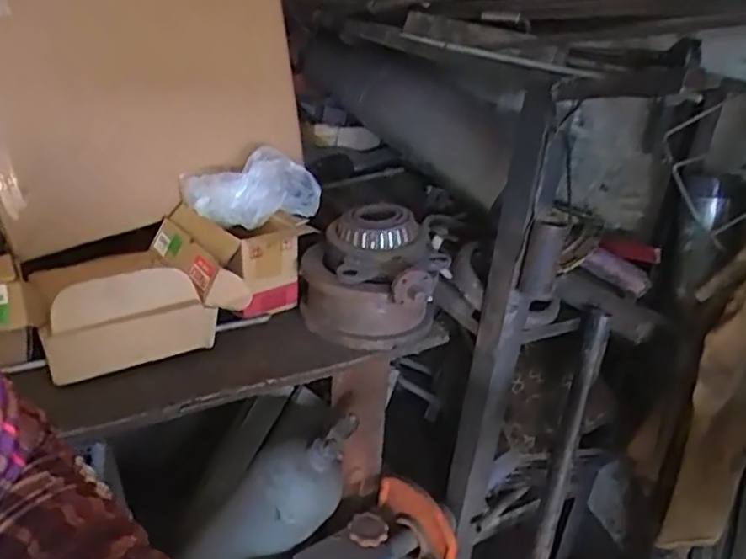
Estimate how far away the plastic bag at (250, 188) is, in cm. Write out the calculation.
Edge pixels: (184, 202), (313, 175)
Actual size ≈ 22.4 cm
Size in pixels = √((313 − 184)² + (202 − 175)²) = 132 px
Focal length ≈ 630 px
Depth = focal length × actual size ÷ size in pixels = 630 × 22.4 ÷ 132 = 106.9 cm
